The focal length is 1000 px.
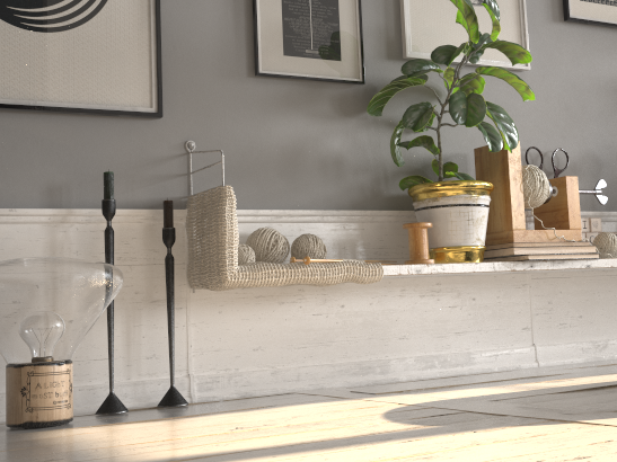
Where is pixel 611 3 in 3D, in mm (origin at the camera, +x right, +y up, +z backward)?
(1295, 972, -4124)

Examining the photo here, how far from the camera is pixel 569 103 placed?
399 cm

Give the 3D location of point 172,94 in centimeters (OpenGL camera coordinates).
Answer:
(-43, 44, -323)

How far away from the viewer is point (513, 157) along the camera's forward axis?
11.5 ft

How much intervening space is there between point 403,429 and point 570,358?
6.22 feet

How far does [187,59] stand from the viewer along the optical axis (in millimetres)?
3264

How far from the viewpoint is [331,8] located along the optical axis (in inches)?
138

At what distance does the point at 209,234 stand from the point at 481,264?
3.10ft

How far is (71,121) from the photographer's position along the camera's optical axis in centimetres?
308

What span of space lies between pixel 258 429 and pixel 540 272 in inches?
68.9

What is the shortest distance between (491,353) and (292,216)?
0.94 m

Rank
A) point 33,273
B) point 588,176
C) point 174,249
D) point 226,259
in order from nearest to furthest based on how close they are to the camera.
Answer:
point 33,273 → point 226,259 → point 174,249 → point 588,176

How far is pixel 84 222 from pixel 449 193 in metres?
1.17

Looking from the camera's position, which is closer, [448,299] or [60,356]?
[60,356]

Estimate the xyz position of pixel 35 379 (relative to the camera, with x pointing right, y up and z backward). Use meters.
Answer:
(-0.69, -0.37, -2.65)

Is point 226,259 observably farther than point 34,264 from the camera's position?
Yes

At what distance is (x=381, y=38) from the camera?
361 centimetres

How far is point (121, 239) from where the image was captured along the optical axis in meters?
3.12

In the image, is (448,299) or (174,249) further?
(448,299)

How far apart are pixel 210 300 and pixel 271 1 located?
40.5 inches

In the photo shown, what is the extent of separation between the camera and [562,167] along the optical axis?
12.9 feet

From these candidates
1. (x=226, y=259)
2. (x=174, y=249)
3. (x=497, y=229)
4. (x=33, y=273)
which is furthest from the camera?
(x=497, y=229)

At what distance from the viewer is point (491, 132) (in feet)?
10.9
